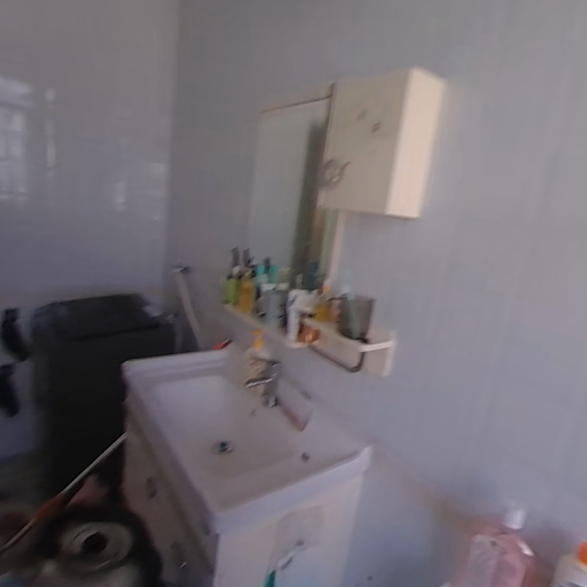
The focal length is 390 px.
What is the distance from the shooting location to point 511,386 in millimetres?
758

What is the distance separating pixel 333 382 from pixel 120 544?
630 mm

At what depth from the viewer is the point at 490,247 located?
2.602 feet

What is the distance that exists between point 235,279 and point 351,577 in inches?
37.87

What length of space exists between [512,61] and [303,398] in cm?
99.5

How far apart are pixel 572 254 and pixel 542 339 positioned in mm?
157

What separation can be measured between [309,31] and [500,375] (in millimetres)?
1272

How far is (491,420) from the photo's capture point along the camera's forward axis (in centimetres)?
79.3

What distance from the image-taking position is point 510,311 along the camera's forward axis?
0.758 m

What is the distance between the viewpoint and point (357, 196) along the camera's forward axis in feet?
3.047

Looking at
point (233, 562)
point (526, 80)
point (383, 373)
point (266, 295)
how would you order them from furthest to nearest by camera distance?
point (266, 295) > point (383, 373) > point (233, 562) > point (526, 80)

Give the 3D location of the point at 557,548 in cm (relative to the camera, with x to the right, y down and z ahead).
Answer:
(46.9, 45.3, 69.2)

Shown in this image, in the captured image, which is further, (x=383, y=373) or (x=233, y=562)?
(x=383, y=373)

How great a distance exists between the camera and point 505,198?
0.763m

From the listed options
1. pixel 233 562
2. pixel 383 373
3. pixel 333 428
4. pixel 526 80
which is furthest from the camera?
pixel 333 428

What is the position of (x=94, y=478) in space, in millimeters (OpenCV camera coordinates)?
(-813, 759, 1593)

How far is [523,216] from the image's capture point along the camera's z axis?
0.740 m

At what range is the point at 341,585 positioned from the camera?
1044 mm

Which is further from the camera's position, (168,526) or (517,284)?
(168,526)

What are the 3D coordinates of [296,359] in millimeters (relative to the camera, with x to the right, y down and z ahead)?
(11, 205, 1209)

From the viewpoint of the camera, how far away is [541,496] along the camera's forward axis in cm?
71.2

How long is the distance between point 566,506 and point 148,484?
1.062 metres

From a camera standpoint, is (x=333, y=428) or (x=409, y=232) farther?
(x=333, y=428)
